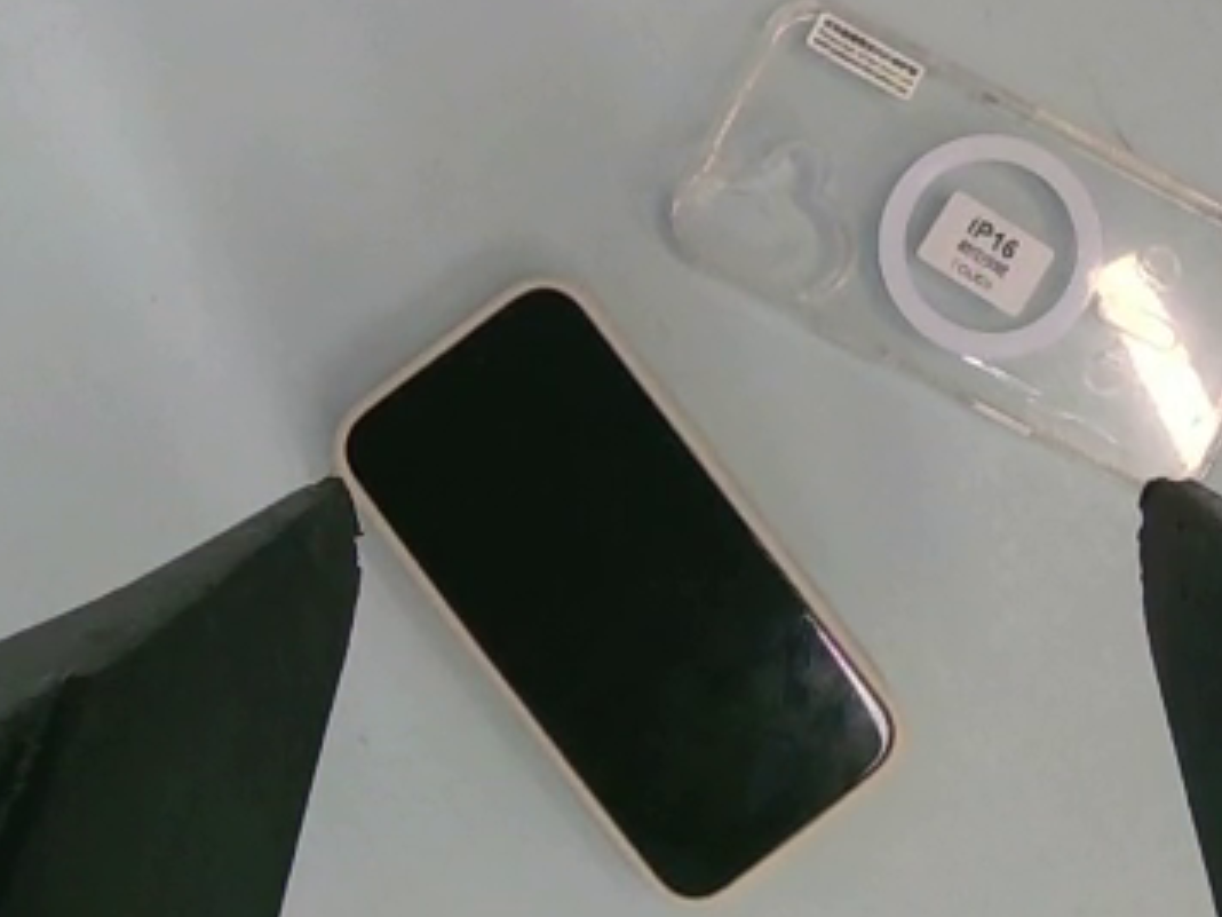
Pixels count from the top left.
Q: is the phone seen at (698, 692) thinner than 100 mm across
(yes/no)
A: yes
Q: Give me the direct distance from the phone seen at (698, 692) to the small label seen at (973, 245). In millimeters, please.
A: about 129 mm
Q: How long is the phone seen at (698, 692)? In millimeters, please.
A: about 147 mm
Q: What depth would a depth sensor at the camera report for the small label seen at (973, 245)? In millimeters, please.
A: about 337 mm
